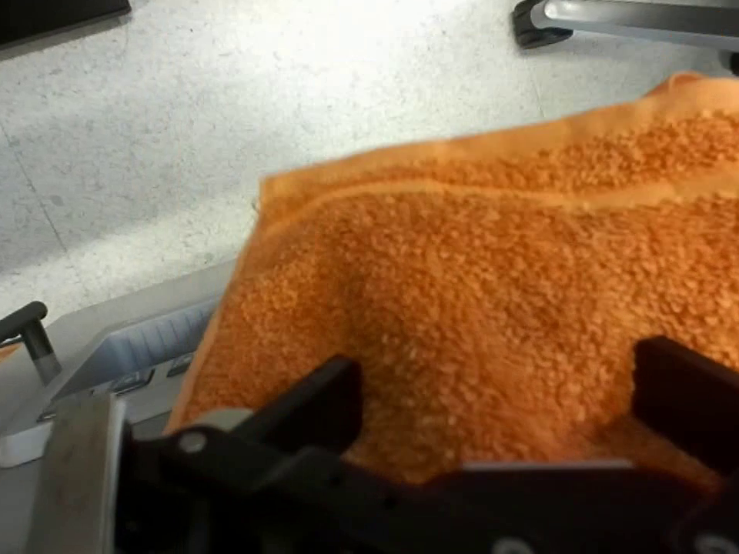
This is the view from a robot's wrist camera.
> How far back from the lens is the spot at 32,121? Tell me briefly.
The spot at 32,121 sits 63.0 cm from the camera.
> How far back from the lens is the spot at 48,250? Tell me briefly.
The spot at 48,250 sits 66.6 cm from the camera.
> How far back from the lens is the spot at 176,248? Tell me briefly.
The spot at 176,248 sits 69.8 cm from the camera.
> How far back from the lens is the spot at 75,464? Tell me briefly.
The spot at 75,464 sits 9.1 cm from the camera.
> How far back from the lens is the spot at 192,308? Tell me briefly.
The spot at 192,308 sits 39.9 cm from the camera.
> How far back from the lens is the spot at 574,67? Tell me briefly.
The spot at 574,67 sits 75.7 cm from the camera.
